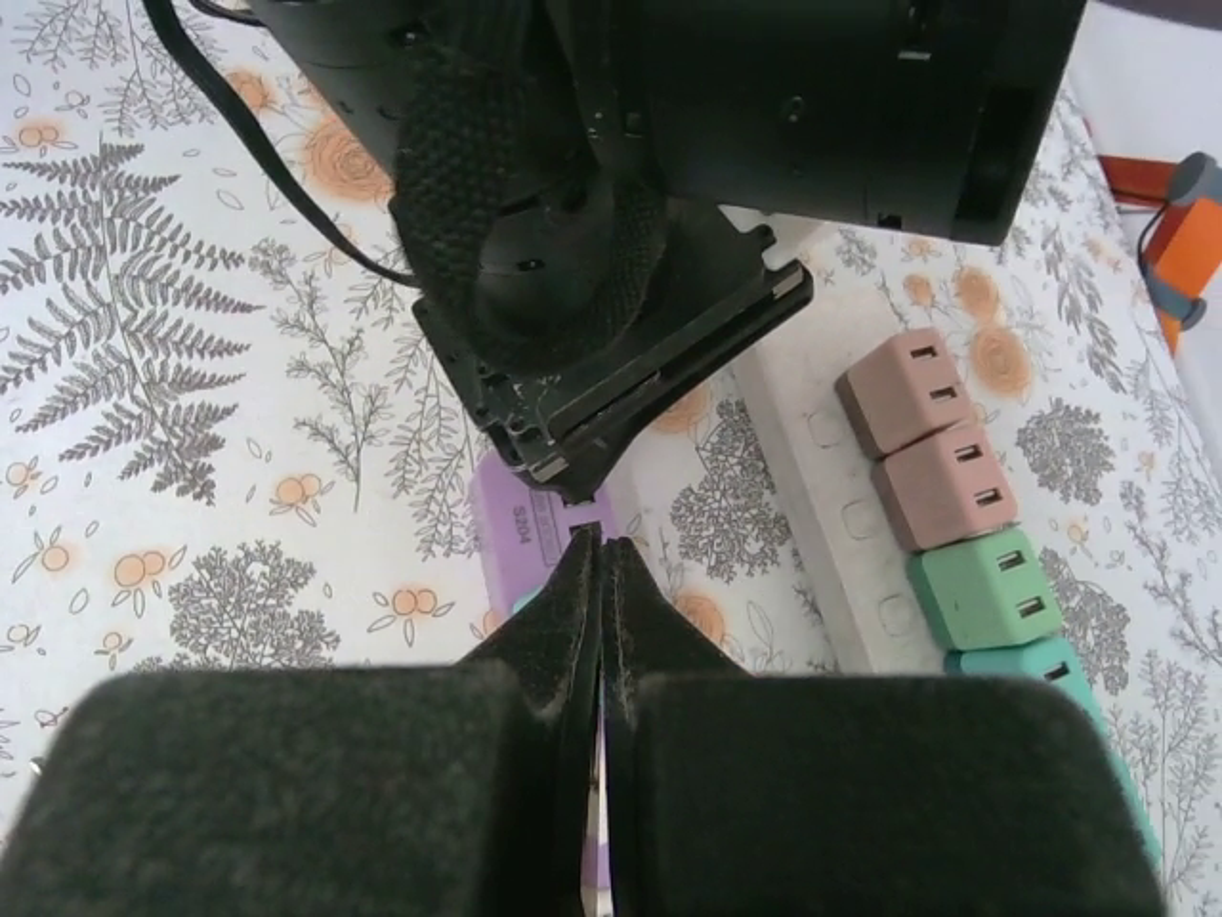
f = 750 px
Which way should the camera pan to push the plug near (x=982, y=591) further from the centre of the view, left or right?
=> left
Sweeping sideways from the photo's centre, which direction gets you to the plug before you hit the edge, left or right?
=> right
